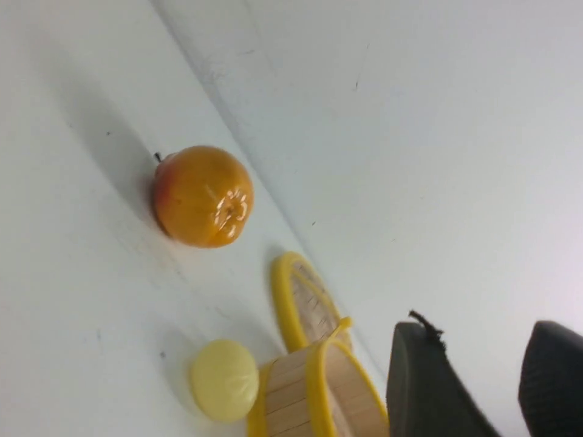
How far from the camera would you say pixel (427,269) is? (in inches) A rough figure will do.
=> 34
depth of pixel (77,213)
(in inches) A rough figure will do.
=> 13
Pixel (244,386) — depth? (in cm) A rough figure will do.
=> 37
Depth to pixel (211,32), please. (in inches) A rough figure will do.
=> 27
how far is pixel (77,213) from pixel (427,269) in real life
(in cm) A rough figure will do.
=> 63
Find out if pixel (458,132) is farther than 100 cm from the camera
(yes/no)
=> no
